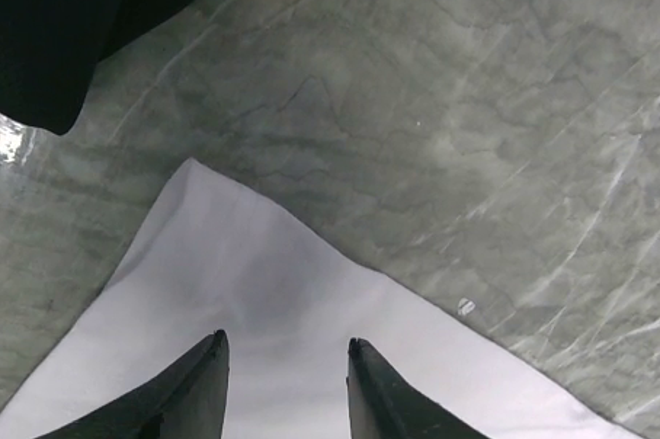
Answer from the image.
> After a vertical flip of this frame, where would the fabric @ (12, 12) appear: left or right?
Left
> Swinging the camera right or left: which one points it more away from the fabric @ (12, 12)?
Right
